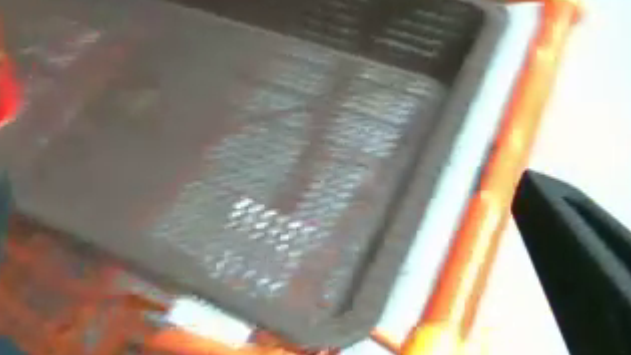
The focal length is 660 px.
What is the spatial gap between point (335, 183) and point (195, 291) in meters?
0.177

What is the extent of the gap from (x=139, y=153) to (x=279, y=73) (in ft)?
0.507

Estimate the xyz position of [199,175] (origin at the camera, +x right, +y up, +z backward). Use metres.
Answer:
(-0.095, 0.001, -0.522)

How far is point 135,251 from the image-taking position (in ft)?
1.333

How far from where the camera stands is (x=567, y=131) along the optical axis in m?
1.737

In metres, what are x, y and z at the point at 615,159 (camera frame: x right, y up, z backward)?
(0.722, 0.041, -1.704)

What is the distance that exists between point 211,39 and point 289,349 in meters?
0.352

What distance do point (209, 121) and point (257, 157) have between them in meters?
0.058

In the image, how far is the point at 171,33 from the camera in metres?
0.630

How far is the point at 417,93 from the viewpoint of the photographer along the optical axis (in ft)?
1.973

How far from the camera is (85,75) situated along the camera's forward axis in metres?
0.581

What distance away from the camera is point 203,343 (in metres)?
0.369

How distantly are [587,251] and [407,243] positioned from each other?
0.306 metres

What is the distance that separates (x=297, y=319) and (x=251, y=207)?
0.142 m

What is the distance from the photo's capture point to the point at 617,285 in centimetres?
9.9

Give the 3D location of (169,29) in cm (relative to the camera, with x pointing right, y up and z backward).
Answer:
(-14.4, 14.5, -63.1)

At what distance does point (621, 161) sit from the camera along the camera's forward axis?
170.2 cm

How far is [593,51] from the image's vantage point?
6.372 ft
